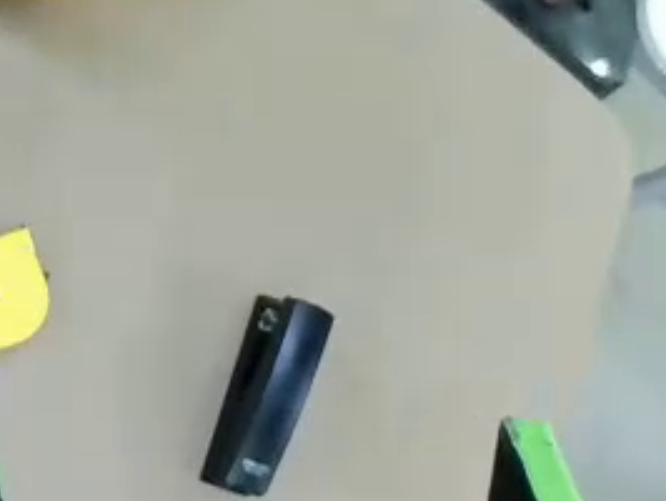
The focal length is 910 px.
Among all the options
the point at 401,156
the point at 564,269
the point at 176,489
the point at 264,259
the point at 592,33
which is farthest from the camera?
the point at 592,33

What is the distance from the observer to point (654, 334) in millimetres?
2055

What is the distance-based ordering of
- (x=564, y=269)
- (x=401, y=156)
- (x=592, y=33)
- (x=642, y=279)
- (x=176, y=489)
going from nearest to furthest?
(x=176, y=489) < (x=401, y=156) < (x=564, y=269) < (x=592, y=33) < (x=642, y=279)

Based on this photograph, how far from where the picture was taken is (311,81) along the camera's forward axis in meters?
0.610

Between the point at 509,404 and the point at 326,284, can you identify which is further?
the point at 509,404

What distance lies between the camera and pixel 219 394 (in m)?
0.536

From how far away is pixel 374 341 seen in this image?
1.960ft

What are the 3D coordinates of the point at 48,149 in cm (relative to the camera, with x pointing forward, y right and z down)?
(51.0, -16.6, -5.8)

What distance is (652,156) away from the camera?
86.23 inches

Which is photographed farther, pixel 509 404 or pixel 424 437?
pixel 509 404

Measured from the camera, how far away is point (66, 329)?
497 millimetres

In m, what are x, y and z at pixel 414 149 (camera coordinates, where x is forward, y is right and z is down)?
(0.643, 0.059, -0.071)

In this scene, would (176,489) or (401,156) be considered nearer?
(176,489)

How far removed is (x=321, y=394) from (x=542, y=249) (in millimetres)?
224

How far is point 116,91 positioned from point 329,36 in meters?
0.165

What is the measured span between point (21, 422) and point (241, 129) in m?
0.231

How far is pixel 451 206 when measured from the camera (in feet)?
2.131

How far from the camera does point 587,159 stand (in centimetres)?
73.3

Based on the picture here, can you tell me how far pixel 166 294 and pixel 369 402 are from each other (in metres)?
0.153

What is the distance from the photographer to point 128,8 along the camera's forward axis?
55.1cm

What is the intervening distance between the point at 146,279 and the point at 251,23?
191 millimetres

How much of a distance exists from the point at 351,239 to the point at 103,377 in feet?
0.626

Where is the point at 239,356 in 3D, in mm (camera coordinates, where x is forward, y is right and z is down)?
(544, -56, 65)
